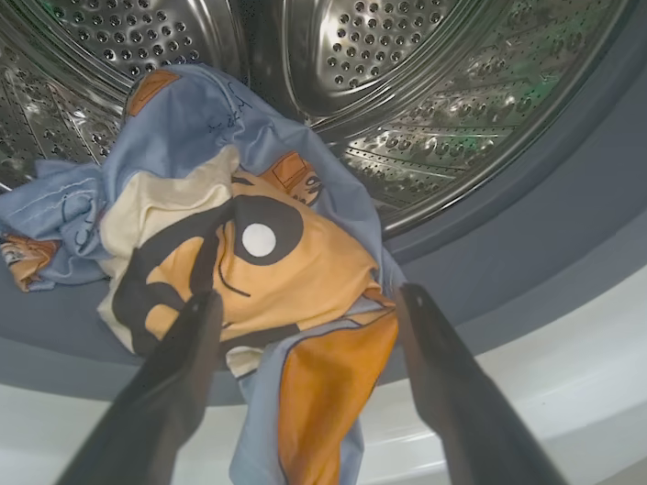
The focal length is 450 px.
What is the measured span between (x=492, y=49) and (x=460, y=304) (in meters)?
0.325

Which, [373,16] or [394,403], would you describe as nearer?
[394,403]

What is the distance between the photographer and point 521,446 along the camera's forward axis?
2.43 inches

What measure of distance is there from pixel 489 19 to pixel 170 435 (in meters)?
0.468

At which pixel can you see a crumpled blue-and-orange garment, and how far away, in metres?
[249,256], 0.190 metres

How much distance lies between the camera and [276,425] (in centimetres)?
16.2

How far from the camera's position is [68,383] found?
0.176 m

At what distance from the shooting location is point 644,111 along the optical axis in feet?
0.502

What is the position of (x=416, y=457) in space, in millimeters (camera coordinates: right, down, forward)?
(52, 120, 246)

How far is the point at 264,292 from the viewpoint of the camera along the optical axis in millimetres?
182

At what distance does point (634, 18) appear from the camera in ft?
0.543

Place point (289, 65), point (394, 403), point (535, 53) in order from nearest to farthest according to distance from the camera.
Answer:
point (394, 403) → point (535, 53) → point (289, 65)

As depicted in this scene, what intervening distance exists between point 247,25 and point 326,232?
1.032 ft

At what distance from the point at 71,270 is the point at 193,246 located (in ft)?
0.193

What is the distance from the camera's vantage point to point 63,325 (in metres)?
0.175

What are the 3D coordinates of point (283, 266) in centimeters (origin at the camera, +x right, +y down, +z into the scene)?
(-1.7, 1.0, 18.9)

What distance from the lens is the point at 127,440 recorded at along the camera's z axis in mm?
68

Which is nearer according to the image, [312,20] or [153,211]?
[153,211]
